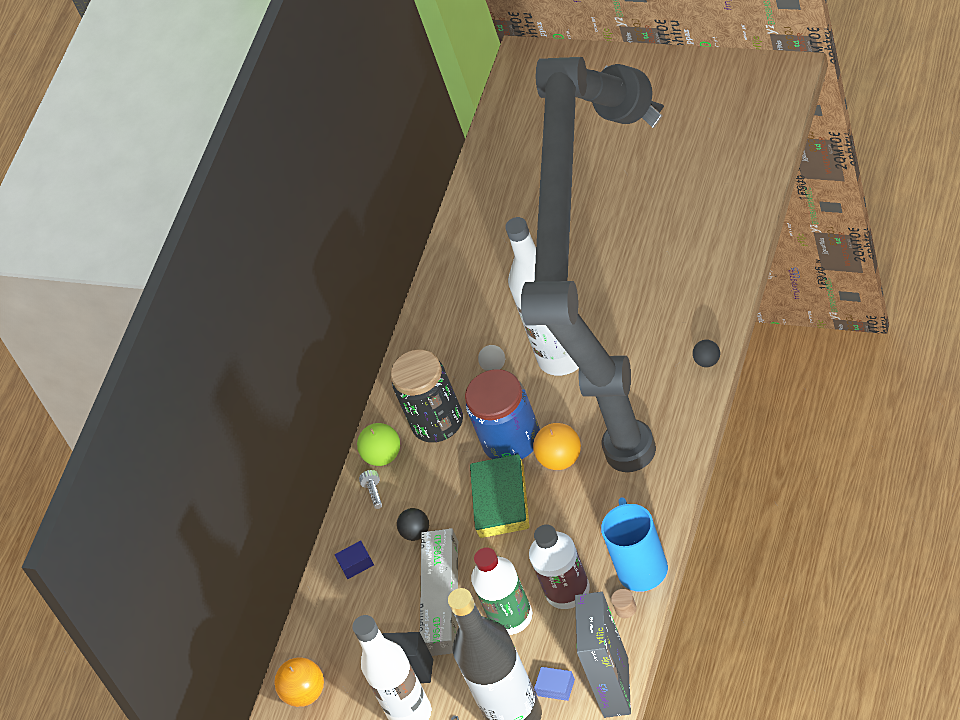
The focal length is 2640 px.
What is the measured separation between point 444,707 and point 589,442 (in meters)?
0.453

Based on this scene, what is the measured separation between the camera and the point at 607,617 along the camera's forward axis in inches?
133.86

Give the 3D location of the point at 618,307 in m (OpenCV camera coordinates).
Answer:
(0.204, -0.077, 3.887)

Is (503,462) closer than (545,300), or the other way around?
(545,300)

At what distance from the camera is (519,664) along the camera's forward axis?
3.406m

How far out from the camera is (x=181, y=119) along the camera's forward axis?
14.596 feet

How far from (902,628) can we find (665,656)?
0.391 m

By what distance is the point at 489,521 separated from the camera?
12.075ft

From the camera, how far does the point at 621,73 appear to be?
12.466ft

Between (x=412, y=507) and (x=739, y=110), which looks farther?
(x=739, y=110)

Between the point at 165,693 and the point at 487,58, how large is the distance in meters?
1.511

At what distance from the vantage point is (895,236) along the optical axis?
4775 millimetres

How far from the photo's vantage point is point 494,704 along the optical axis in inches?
134.63

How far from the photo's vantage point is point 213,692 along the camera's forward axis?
3.846 metres

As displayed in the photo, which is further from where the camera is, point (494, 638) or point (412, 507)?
point (412, 507)

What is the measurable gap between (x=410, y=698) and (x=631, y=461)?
473 mm

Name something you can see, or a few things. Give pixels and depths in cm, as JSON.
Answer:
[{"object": "block", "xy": [354, 559], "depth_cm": 370.0}]

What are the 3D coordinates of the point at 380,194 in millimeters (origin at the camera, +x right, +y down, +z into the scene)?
(-160, -266, 4246)
